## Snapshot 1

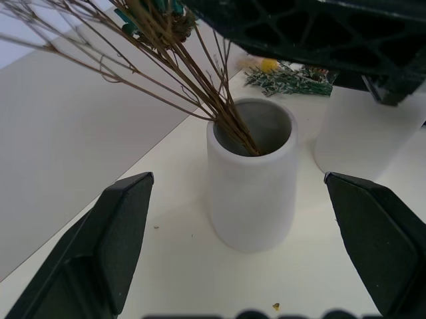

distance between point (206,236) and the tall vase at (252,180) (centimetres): 13.0
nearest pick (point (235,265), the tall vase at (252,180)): tall vase at (252,180)
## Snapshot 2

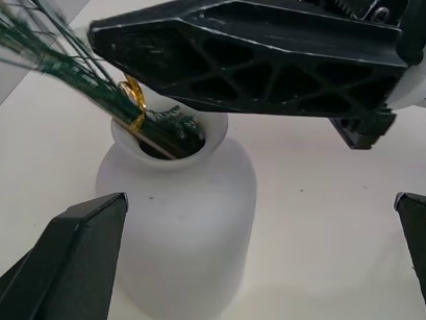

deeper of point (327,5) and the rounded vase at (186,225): rounded vase at (186,225)
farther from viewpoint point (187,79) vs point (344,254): point (344,254)
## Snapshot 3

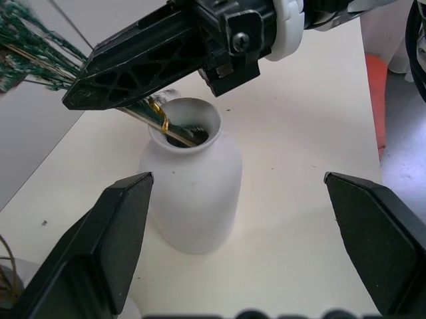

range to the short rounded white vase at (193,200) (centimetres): 17.5
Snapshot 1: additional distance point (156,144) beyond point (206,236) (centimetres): 7.7
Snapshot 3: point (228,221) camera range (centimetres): 22.8
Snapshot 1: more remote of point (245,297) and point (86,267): point (245,297)
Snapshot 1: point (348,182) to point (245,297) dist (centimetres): 19.2
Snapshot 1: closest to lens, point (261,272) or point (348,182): point (348,182)
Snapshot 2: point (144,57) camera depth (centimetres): 8.6
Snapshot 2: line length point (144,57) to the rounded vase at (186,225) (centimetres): 9.6
